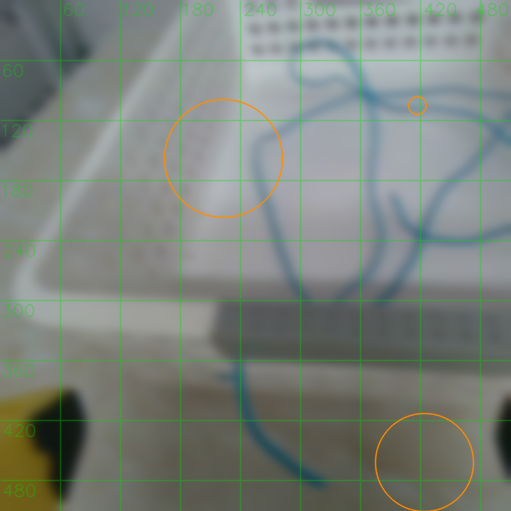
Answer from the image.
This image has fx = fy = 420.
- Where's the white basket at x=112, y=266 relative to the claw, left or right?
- To bring the tool in line with the white basket at x=112, y=266, nudge it left.
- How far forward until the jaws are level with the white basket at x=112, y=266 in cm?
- The forward distance from the fingertips along the tool axis to the white basket at x=112, y=266 is 7.6cm.
